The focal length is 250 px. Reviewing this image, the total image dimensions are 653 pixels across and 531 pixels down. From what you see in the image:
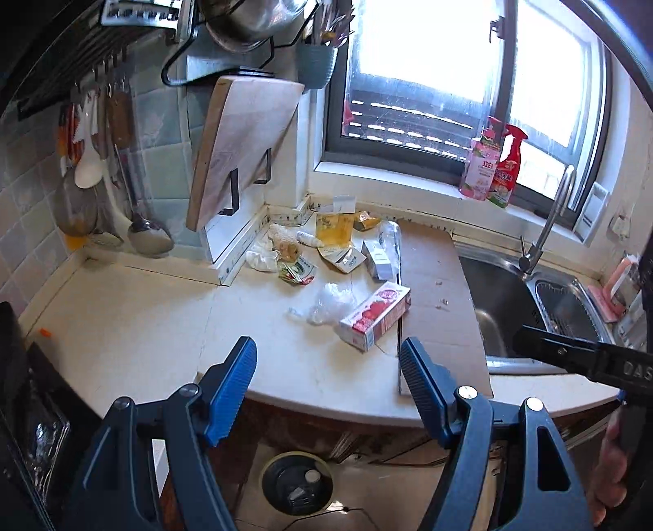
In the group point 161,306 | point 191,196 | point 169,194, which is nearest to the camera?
point 191,196

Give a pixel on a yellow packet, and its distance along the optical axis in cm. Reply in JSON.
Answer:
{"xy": [335, 229], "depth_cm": 56.8}

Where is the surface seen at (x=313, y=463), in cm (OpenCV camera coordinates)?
(-3.7, 62.5, 66.7)

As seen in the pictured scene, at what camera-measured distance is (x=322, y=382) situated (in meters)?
0.33

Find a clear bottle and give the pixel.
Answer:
(390, 237)

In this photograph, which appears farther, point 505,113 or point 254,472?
point 254,472

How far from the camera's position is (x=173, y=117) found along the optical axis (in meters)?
0.26

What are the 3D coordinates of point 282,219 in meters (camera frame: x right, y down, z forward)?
(-0.110, -0.149, 0.645)

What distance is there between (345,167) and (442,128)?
13.98 inches

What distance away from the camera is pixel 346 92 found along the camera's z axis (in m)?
0.63

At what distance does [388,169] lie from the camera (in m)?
0.72

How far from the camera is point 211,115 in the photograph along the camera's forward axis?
219mm

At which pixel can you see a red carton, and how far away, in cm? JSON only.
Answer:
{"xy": [376, 317], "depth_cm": 36.8}

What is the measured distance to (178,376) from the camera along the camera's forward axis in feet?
1.02

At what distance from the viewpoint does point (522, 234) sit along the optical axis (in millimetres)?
626

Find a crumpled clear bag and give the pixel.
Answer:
[331,302]

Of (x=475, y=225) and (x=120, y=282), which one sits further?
(x=475, y=225)

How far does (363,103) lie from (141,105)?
25.20 inches

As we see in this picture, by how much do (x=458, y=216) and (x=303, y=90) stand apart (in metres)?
0.55

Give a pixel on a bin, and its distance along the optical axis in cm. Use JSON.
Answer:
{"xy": [296, 484], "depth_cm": 69.5}

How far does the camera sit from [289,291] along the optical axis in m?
0.47

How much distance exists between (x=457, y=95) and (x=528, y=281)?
0.61m
